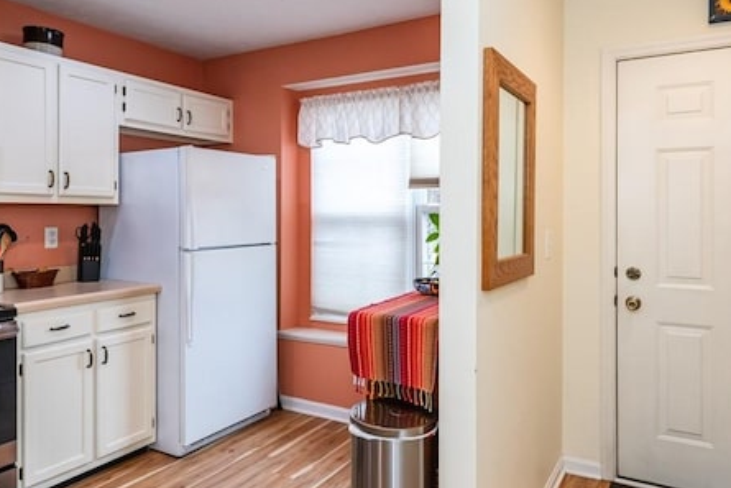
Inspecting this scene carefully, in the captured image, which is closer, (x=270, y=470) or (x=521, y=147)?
(x=521, y=147)

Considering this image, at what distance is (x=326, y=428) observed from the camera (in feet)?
11.6

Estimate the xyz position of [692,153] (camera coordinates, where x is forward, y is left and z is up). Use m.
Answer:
(2.61, -1.47, 0.41)

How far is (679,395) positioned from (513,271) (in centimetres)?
130

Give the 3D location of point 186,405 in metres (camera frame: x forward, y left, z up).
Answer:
(3.11, 0.96, -0.86)

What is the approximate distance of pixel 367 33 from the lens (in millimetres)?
3473

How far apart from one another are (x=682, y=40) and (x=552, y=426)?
1851 mm

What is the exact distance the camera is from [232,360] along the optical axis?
3.40 meters

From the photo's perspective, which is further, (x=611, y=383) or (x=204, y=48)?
(x=204, y=48)

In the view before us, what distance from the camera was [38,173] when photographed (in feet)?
9.42

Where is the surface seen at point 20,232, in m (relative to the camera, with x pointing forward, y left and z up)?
(3.08, 1.85, 0.06)

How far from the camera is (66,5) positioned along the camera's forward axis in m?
3.05

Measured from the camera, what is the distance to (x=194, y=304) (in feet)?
10.3

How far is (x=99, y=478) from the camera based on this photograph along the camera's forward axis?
9.44 ft

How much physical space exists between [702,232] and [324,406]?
92.7 inches

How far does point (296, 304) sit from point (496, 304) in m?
2.27

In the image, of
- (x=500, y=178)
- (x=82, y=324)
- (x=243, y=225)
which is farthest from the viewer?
(x=243, y=225)

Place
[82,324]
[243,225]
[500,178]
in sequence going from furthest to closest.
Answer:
[243,225], [82,324], [500,178]

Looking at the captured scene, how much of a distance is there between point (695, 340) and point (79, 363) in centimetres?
288

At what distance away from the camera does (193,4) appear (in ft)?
9.92

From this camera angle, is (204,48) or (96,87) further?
(204,48)

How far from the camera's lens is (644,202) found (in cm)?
272

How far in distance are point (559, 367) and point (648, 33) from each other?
1621 mm
